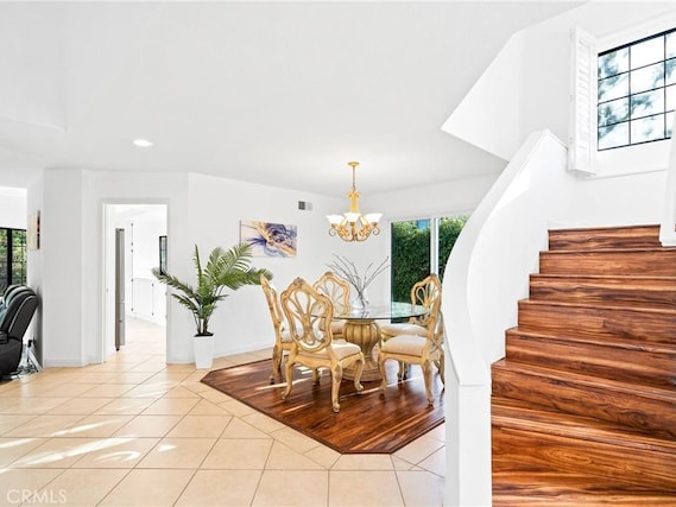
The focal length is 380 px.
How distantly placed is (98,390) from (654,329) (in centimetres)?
437

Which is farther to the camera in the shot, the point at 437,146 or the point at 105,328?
the point at 105,328

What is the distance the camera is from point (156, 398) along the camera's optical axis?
11.1 feet

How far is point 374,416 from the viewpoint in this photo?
9.76 ft

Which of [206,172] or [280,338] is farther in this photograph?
[206,172]

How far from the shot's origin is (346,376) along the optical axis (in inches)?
154

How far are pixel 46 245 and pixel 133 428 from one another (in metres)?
2.86

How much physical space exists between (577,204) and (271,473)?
11.9 feet

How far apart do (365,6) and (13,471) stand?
126 inches

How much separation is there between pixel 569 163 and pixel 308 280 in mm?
3875

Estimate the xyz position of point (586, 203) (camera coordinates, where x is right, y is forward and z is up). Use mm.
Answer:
(2495, 3837, 502)

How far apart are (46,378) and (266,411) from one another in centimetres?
264

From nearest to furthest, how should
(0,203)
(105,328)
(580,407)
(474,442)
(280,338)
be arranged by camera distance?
(474,442) < (580,407) < (280,338) < (105,328) < (0,203)

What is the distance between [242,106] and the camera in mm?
2781

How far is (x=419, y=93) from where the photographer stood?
2.62 metres

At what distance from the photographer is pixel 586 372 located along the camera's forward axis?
2.05 m

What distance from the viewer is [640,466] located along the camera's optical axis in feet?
5.29

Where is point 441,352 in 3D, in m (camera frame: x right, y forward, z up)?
(0.91, 3.35, -0.87)

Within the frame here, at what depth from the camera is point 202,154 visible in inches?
156

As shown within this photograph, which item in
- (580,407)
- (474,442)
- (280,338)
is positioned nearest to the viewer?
(474,442)

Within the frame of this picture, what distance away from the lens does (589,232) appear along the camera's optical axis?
285cm

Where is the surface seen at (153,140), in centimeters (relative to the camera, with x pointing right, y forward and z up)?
(-172, 347, 105)

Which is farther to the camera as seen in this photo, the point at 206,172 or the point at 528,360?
the point at 206,172
